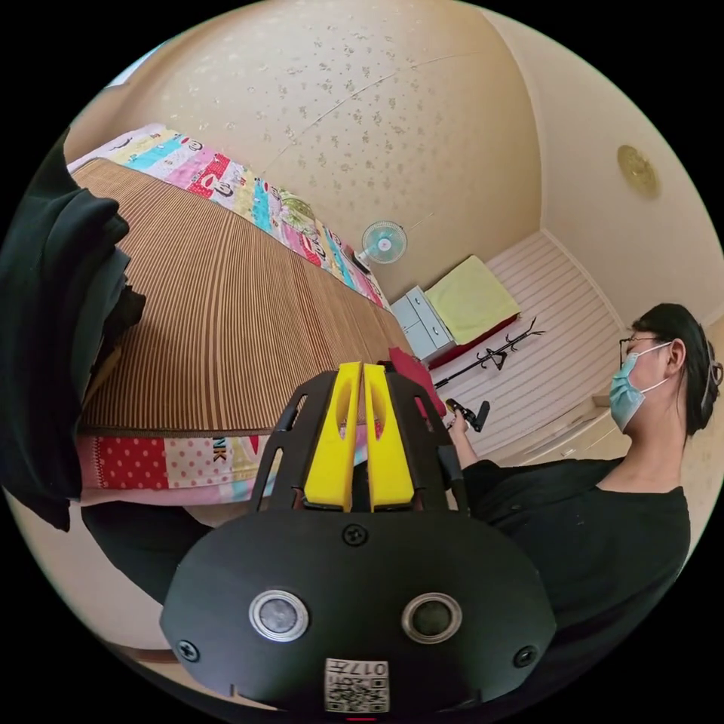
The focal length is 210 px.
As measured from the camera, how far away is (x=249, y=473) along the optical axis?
39.7 centimetres

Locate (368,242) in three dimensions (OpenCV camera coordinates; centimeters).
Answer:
(2.3, -124.6, 187.7)

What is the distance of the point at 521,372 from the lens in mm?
2565

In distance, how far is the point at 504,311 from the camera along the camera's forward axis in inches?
97.60

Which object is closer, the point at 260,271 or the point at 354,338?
the point at 260,271

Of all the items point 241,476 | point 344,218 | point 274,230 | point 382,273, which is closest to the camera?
point 241,476

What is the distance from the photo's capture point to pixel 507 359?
2675 mm

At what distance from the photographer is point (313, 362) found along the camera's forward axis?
737mm

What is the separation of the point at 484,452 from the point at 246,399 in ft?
10.773

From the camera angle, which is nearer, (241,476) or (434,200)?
(241,476)

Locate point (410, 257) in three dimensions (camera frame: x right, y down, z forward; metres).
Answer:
(0.578, -1.448, 2.503)

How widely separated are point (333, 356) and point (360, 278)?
3.939 feet

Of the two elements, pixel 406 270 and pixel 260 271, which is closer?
pixel 260 271

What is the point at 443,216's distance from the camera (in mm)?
2039

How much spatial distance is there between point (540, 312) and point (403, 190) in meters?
2.557

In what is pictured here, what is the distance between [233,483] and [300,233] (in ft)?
5.024

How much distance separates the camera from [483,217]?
212.6cm

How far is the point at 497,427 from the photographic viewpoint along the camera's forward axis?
2691 millimetres

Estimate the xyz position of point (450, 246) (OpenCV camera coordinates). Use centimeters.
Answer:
(115.2, -167.4, 248.0)

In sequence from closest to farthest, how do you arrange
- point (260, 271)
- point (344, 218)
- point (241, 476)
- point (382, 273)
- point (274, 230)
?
1. point (241, 476)
2. point (260, 271)
3. point (274, 230)
4. point (344, 218)
5. point (382, 273)

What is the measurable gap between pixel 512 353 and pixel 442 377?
44.51 inches

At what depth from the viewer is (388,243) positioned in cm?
184.2

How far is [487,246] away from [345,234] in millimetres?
2221
